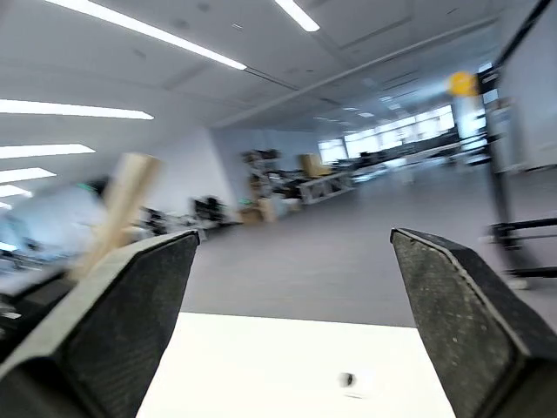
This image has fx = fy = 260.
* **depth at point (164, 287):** 7.7 cm.
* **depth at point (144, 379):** 6.6 cm.
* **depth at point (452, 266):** 6.5 cm.
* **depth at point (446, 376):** 6.8 cm.
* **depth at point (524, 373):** 4.7 cm.
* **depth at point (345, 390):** 38.6 cm.
